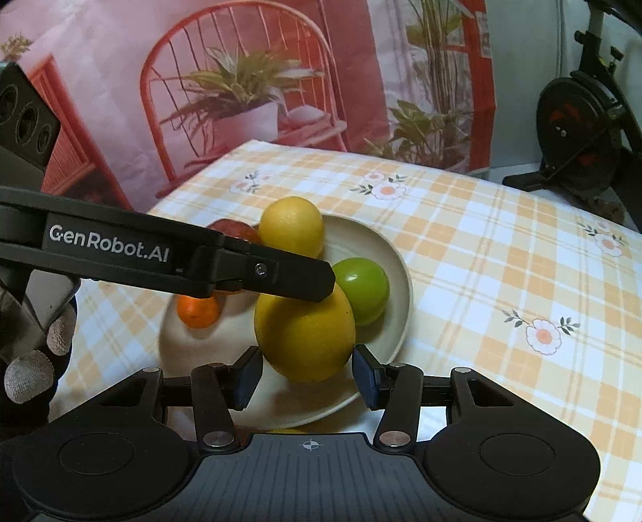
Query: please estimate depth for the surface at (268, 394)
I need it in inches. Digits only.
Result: 7.4
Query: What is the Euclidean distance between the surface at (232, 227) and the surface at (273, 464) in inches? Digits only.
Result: 7.9
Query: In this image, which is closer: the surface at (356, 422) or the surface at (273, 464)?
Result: surface at (273, 464)
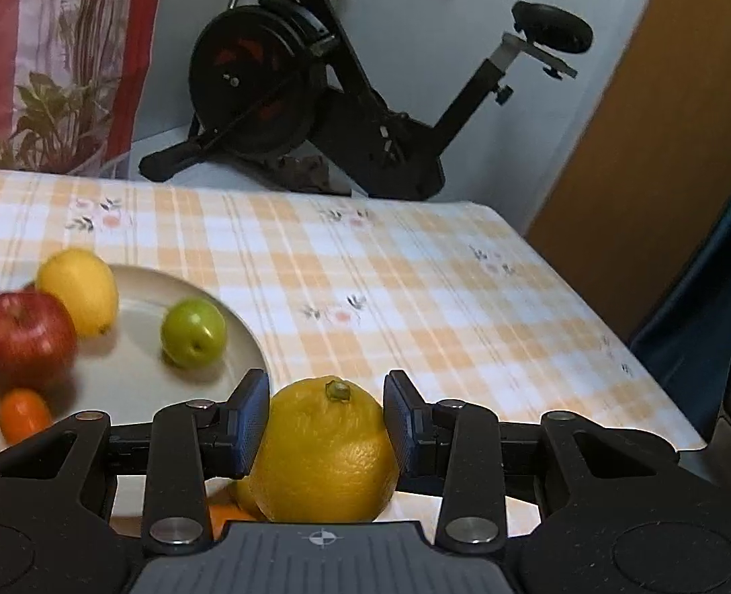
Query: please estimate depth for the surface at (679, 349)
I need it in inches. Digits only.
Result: 33.9
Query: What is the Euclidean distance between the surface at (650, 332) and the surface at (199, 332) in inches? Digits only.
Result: 36.8
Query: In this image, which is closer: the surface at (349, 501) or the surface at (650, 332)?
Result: surface at (349, 501)
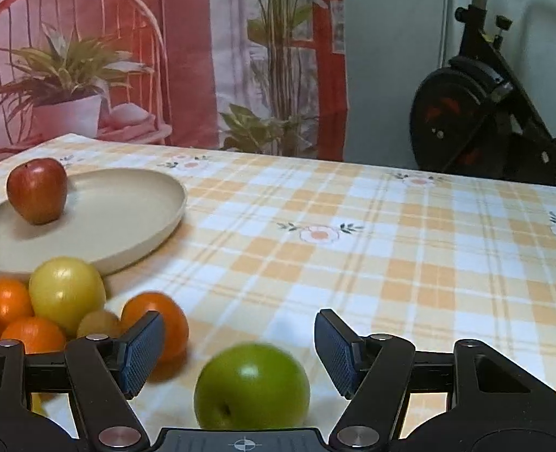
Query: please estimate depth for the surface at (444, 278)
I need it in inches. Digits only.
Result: 10.2
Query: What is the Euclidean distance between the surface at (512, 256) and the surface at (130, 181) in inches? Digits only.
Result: 14.0
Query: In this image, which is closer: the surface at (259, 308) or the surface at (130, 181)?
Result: surface at (259, 308)
